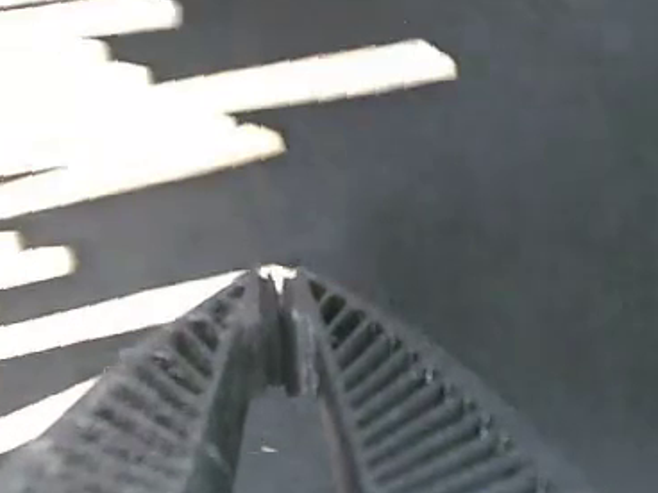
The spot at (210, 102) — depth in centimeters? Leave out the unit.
15.0

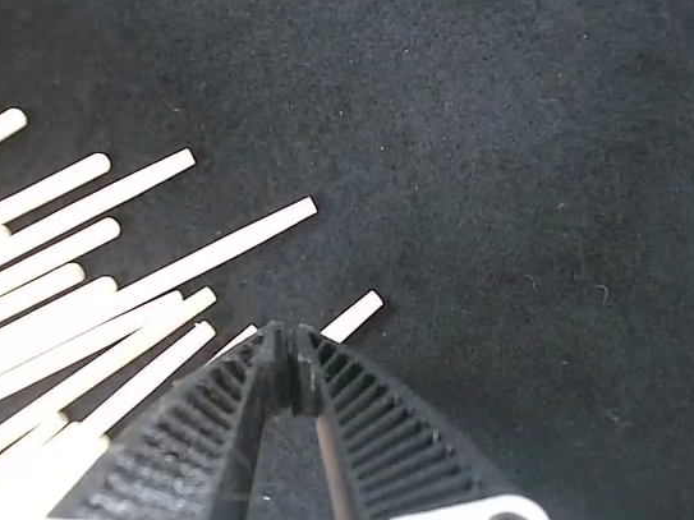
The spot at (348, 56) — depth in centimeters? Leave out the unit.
16.3

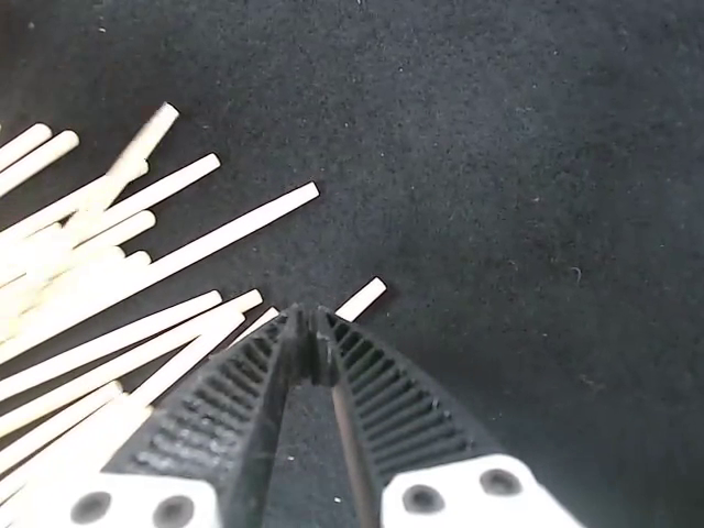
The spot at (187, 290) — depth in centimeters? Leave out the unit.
15.8

